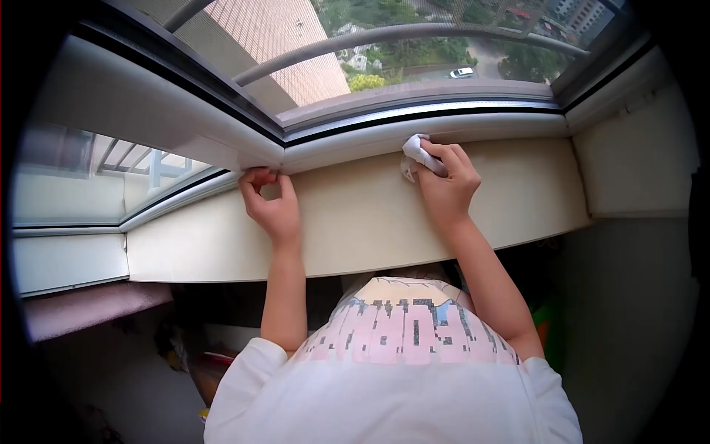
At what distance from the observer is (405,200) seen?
360mm

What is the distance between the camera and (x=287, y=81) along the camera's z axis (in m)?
2.18

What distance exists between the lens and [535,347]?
0.21 m

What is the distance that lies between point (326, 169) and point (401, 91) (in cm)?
18.1

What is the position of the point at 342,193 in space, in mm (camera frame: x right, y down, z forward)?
(-31, -51, 376)

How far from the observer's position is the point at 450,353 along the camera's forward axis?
17.9 cm

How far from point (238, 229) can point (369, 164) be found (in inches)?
10.93

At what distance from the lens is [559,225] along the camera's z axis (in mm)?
327

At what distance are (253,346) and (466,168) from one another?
35.5 cm

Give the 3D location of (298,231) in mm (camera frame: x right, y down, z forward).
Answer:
(-94, 11, 333)

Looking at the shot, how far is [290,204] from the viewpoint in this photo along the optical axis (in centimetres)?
31.4

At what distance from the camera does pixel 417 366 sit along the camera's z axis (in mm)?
174

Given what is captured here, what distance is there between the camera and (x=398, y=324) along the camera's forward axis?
8.89 inches

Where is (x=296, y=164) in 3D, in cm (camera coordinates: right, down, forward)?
(-9.5, -8.7, 31.6)

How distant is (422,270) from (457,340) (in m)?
0.24

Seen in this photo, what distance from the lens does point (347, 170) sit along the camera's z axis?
0.38m

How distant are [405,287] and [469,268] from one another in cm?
9.9
